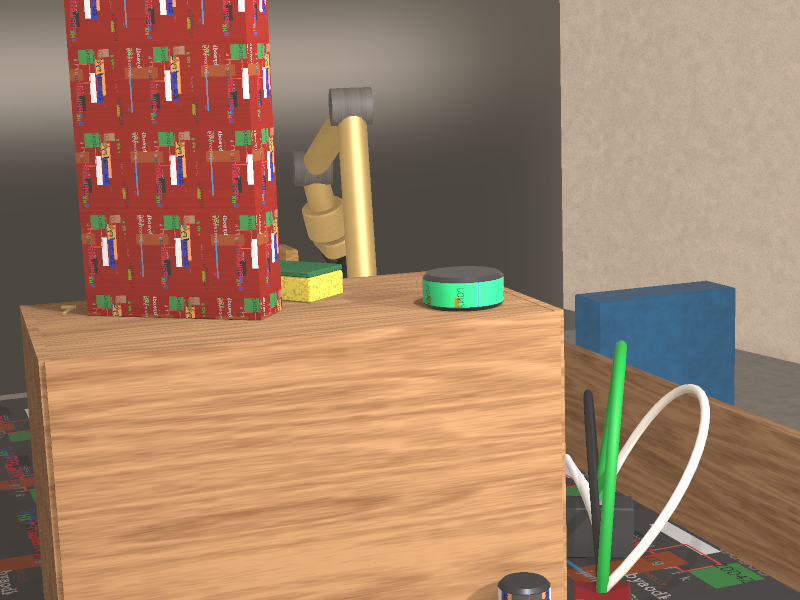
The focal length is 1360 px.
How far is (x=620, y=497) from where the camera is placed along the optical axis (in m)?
1.811

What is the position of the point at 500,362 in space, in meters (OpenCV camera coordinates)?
(0.101, 0.063, 1.366)

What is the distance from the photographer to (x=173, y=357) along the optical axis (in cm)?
125.9

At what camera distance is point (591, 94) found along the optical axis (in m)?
6.847

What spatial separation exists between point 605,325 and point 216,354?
3529mm

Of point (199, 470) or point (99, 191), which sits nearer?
point (199, 470)

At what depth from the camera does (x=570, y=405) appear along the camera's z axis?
7.777ft

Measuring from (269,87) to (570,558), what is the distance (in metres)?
0.772

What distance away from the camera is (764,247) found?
5944 millimetres

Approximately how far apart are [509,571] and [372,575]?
5.86 inches

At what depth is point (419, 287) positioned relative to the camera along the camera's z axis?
5.073 feet

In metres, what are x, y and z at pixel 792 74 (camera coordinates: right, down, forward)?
(1.640, -0.942, 5.688)

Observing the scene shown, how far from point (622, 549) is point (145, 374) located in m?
0.784

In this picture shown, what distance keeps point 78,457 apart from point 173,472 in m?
0.089

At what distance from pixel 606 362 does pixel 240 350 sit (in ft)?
3.530

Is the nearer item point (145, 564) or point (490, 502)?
point (145, 564)

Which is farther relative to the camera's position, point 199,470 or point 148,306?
point 148,306

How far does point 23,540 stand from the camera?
1.925 metres

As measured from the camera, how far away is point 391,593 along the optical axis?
4.489 ft

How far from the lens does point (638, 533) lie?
1871 millimetres

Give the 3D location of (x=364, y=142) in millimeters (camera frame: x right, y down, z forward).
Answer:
(-52, -232, 2008)
